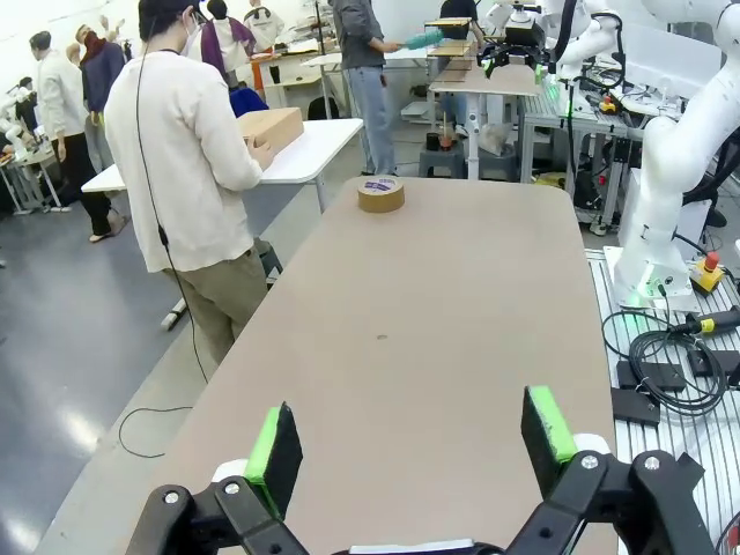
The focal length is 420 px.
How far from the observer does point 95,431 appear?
152.9 centimetres

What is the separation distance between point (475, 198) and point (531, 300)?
1.248 ft

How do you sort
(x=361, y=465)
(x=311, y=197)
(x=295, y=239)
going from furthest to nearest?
(x=311, y=197)
(x=295, y=239)
(x=361, y=465)

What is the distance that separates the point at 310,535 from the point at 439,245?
598mm

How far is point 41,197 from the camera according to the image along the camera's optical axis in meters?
3.590

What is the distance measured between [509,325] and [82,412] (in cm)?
194.9

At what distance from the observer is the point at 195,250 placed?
1055 mm

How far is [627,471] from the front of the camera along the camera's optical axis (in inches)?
3.20

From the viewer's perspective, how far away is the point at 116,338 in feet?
6.609

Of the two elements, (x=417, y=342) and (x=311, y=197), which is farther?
(x=311, y=197)

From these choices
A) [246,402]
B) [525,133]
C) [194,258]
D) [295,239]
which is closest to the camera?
[246,402]

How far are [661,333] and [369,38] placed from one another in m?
2.238

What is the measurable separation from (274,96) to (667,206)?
13.129ft

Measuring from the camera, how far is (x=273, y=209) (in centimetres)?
297.0

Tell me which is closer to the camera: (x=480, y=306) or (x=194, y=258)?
(x=480, y=306)

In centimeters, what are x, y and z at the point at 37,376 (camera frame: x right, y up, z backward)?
(-187.5, -52.8, -179.7)

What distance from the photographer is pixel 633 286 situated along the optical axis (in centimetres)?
85.0

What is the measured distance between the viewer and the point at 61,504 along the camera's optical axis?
4.009 ft

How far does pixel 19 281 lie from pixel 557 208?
3791 millimetres

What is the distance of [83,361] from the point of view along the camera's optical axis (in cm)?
188.0

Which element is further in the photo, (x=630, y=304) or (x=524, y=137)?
(x=524, y=137)

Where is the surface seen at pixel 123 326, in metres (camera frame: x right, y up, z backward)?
(-1.394, -0.247, -2.089)

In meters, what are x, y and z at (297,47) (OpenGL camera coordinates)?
(-0.758, 2.503, -3.940)
